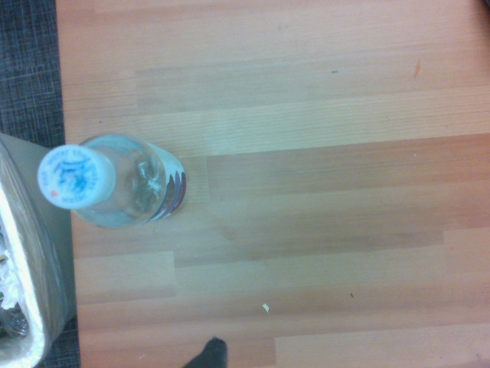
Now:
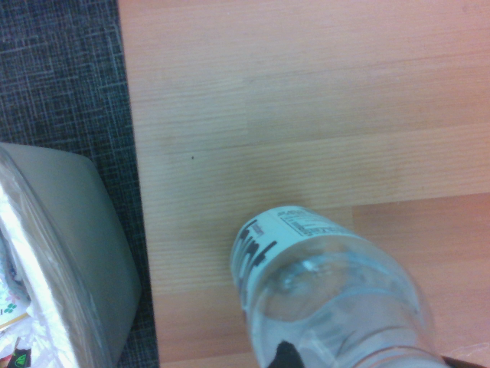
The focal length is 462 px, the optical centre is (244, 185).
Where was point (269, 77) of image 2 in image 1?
[152, 70]
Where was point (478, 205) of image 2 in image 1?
[290, 157]
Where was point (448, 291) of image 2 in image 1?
[269, 215]
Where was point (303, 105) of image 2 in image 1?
[174, 89]
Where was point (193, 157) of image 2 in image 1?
[101, 122]
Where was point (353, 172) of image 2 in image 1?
[206, 133]
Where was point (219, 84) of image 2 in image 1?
[119, 75]
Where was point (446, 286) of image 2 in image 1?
[268, 211]
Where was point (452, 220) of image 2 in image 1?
[272, 167]
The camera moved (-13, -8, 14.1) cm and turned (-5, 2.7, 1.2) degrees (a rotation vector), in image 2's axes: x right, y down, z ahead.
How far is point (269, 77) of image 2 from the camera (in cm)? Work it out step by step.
Match in image 1: (152, 70)
Lens distortion: small
With the camera's turn undone = (152, 70) rotated by (5, -2.7, -1.2) degrees = (123, 27)
Parallax in x = 123 - 269 = -146 px
Pixels from centre = 123 - 244 = -121 px
Depth = (focal length * move right - pixels from centre * move ahead) / parallax = (462 * (-13) - (-121) * 14.1) / (-146) = (-6006 - (-1706.1)) / (-146) = -4299.9 / (-146) = 29.5 cm
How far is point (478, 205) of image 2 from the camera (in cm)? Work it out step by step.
Match in image 1: (290, 157)
Lens distortion: small
With the camera's turn undone = (290, 157) rotated by (5, -2.7, -1.2) degrees = (267, 116)
Parallax in x = 267 - 478 = -211 px
Pixels from centre = 267 - 244 = 23 px
Depth = (focal length * move right - pixels from centre * move ahead) / parallax = (462 * (-13) - 23 * 14.1) / (-211) = (-6006 - 324.3) / (-211) = -6330.3 / (-211) = 30.0 cm
